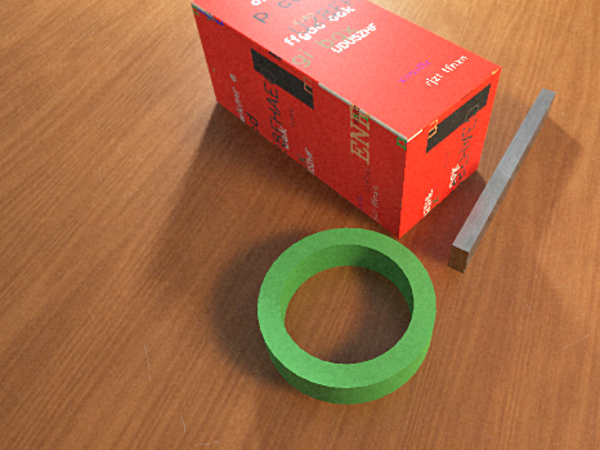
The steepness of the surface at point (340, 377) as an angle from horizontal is 0°.
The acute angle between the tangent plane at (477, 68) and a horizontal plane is 0°.
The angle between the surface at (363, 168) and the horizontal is 90°.
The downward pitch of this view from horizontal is 53°.
